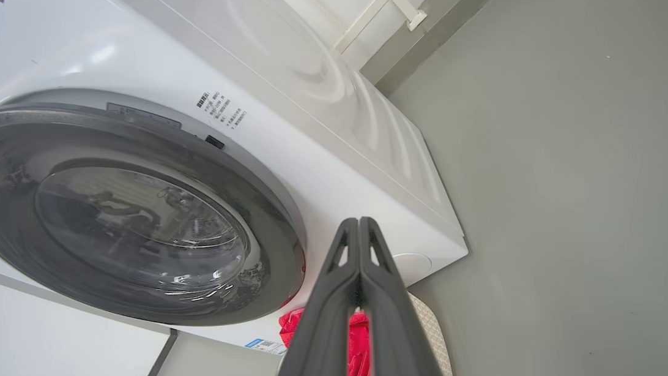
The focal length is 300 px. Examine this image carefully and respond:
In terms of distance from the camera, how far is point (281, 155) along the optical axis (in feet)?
1.308

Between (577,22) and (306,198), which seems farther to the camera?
(577,22)

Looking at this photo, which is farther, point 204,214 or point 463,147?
point 463,147

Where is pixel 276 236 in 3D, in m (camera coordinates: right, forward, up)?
(-0.081, 0.429, -0.069)

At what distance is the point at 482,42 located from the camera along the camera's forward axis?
93.0cm

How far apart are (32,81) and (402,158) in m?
0.544

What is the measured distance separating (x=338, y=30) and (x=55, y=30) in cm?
113.8

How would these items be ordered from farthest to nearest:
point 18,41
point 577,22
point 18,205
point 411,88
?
point 411,88 → point 577,22 → point 18,205 → point 18,41

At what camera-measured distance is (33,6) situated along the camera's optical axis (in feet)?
0.939

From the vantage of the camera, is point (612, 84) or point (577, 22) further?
point (577, 22)

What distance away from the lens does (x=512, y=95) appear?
0.717m

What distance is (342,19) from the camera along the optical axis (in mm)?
1263

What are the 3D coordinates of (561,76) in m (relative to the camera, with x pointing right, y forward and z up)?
(0.493, 0.630, 0.243)

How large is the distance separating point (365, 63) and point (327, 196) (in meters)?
1.097

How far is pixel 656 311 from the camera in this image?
0.327 meters

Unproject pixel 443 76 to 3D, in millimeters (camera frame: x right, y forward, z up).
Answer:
(364, 1006, 372)

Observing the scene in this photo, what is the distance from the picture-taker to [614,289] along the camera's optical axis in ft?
1.221

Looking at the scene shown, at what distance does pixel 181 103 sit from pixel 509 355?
0.567m

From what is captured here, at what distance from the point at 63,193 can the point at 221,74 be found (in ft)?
0.968

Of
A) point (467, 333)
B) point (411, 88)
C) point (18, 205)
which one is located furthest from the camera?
point (411, 88)

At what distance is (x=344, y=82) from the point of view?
2.098 ft

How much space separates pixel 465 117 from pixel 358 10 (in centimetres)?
72.2

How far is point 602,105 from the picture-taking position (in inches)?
20.55
